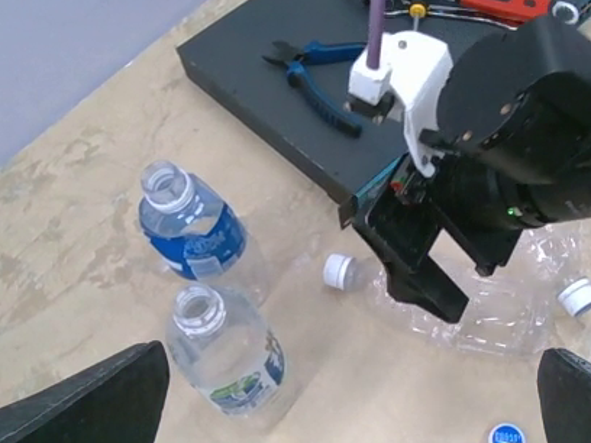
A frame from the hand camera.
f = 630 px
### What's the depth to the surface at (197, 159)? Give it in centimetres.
69.7 centimetres

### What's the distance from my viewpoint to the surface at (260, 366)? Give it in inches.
17.1 inches

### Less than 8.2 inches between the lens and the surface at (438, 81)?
No

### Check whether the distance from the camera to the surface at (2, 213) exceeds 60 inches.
No

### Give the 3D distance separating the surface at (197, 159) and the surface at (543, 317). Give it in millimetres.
394 millimetres

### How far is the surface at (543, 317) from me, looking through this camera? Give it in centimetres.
54.1 centimetres

